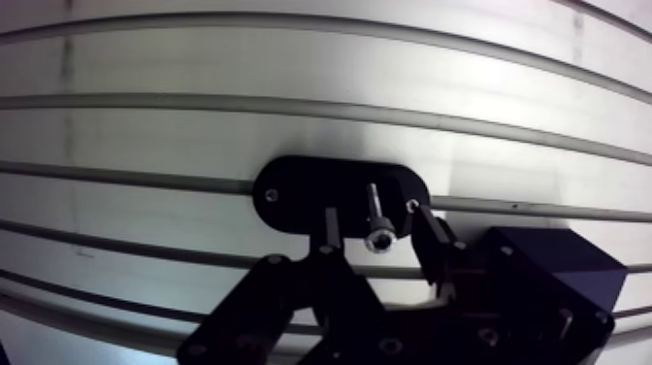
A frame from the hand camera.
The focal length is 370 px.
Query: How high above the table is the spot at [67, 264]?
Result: ~0.000m
